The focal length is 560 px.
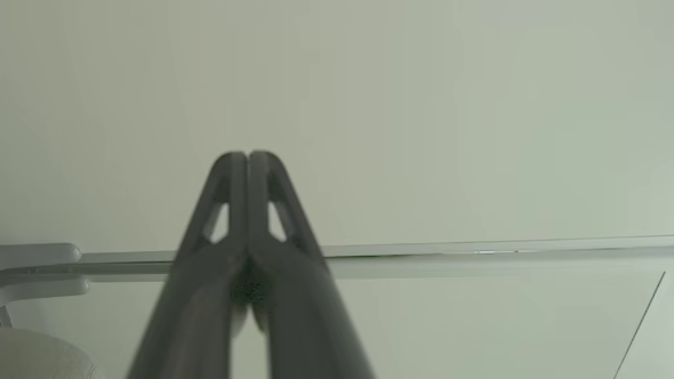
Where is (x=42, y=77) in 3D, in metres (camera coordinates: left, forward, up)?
(0.385, 0.685, 0.147)

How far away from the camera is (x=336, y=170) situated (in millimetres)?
850

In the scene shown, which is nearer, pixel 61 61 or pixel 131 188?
pixel 61 61

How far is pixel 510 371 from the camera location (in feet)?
3.98

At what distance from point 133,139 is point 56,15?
203 millimetres

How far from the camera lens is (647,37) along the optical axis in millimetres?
763

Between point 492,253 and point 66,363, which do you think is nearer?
point 66,363

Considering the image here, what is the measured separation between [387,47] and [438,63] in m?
0.07

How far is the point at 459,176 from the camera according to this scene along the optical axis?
88.2cm

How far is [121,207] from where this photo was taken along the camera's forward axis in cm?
84.6

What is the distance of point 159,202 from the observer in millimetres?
849

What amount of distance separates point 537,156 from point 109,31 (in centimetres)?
63.5

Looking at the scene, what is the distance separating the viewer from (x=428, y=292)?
3.414 ft

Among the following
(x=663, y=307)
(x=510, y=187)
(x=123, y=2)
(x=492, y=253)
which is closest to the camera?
(x=123, y=2)

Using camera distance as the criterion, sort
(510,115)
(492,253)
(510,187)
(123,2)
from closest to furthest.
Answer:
(123,2), (510,115), (510,187), (492,253)

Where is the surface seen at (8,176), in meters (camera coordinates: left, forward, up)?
(0.486, 0.782, 0.017)

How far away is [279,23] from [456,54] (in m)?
0.24

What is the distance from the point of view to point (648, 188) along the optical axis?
0.94 metres

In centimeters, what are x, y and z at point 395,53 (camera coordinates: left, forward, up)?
(-7.8, 73.3, 17.9)

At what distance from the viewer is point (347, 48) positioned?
0.72 m

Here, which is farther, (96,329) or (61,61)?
(96,329)

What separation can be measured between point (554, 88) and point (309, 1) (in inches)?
14.34

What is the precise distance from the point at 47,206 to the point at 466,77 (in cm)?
65.0
